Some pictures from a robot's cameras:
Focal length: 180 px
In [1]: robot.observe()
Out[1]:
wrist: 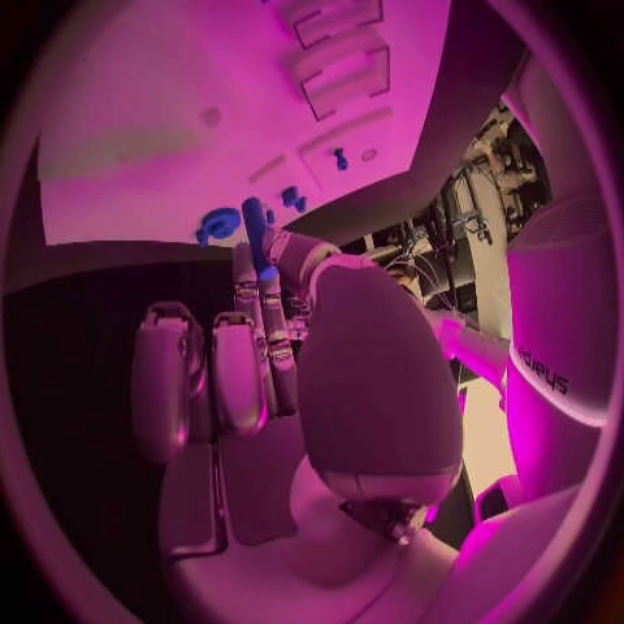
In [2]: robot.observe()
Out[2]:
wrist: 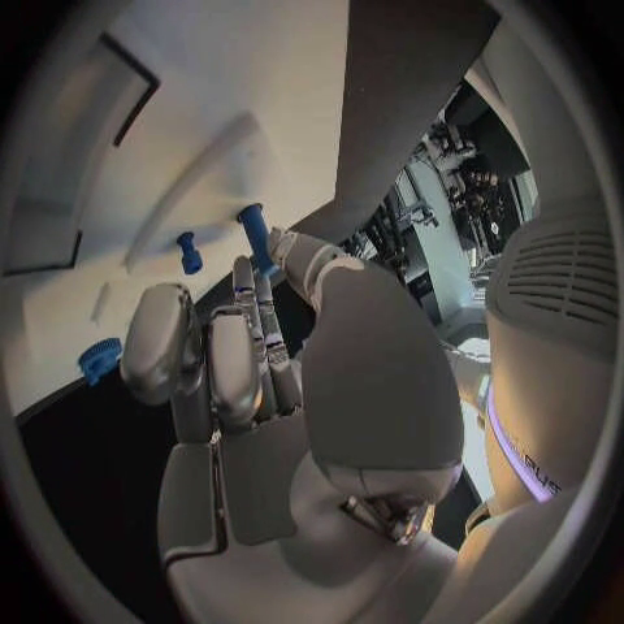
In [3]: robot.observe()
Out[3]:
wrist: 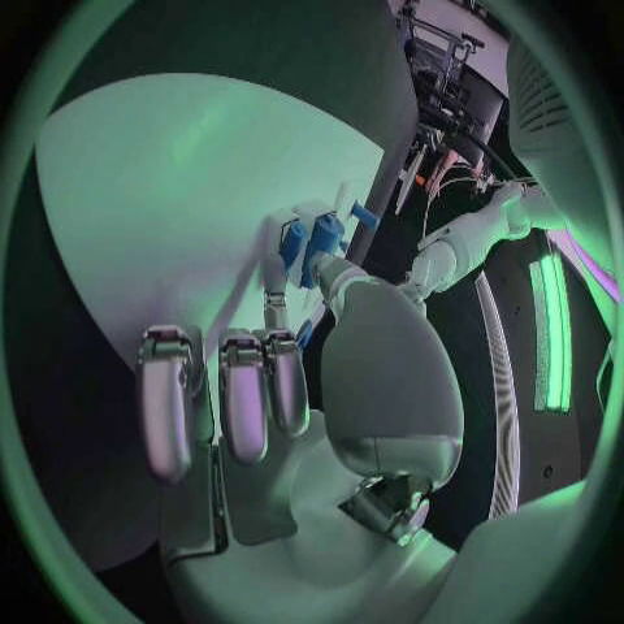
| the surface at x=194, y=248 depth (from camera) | 78 millimeters |
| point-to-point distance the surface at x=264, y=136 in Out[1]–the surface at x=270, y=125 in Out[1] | 12 millimeters |
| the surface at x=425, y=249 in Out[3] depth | 341 millimeters |
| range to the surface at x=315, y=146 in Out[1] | 163 millimeters |
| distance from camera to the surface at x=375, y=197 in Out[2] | 309 millimeters |
